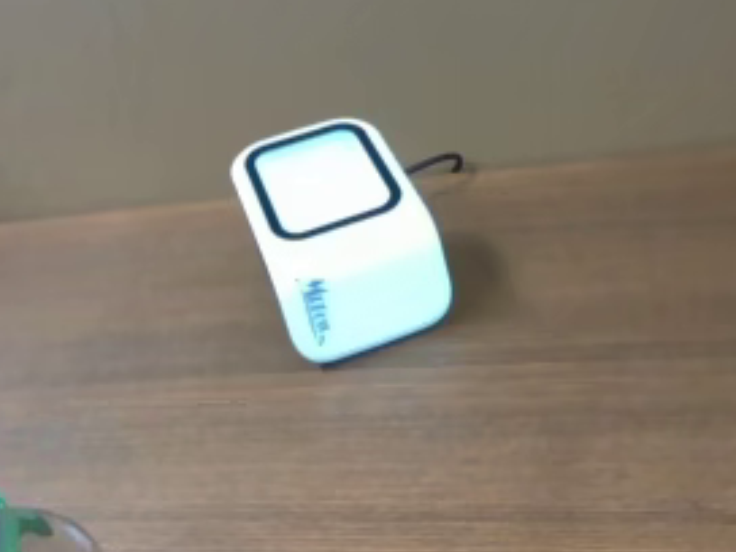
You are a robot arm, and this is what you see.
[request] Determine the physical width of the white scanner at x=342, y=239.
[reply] 8.7 centimetres
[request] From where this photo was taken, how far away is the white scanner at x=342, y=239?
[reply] 44.9 centimetres
